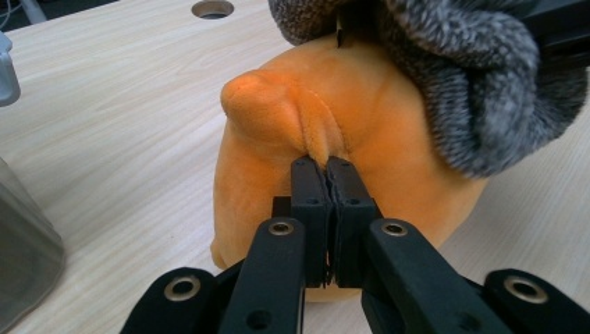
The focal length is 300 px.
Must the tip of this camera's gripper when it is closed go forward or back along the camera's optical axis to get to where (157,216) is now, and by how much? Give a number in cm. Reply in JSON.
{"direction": "forward", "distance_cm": 7.8}

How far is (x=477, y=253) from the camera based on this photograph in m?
0.189

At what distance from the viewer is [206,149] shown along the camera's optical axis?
0.743 ft

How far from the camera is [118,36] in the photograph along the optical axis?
0.312m

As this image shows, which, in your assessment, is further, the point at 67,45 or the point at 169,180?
the point at 67,45

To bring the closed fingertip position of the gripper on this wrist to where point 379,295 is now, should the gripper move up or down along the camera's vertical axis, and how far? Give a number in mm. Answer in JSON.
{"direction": "down", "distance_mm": 23}

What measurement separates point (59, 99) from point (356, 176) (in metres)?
0.275

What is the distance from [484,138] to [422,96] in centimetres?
2.7

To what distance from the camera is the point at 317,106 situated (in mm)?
108

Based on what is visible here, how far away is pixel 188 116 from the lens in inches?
9.71

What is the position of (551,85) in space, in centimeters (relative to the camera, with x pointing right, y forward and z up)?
(8.9, 10.4, 2.8)

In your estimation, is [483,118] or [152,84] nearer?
[483,118]

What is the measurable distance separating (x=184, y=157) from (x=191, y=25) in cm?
18.9

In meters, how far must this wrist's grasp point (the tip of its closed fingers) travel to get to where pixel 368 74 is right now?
0.047

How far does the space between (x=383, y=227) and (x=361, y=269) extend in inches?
0.61

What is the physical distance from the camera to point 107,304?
6.28 inches

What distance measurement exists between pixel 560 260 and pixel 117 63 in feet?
1.253

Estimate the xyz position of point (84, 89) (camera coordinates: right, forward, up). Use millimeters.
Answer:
(-182, 259, 67)

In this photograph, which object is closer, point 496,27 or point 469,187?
point 496,27

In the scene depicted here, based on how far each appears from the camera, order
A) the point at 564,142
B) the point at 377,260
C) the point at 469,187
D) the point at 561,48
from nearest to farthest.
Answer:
the point at 377,260 < the point at 561,48 < the point at 469,187 < the point at 564,142

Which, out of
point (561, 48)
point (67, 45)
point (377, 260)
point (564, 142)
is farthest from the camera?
point (67, 45)

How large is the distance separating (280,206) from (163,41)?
293mm

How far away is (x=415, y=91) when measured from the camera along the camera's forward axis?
0.112m

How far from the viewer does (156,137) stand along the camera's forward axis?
0.231 m

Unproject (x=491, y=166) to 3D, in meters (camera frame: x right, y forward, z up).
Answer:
(0.075, 0.115, 0.000)

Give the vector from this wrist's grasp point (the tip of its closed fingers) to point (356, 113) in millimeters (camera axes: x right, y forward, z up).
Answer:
(14, 1, 28)

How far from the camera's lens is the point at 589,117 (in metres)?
0.274
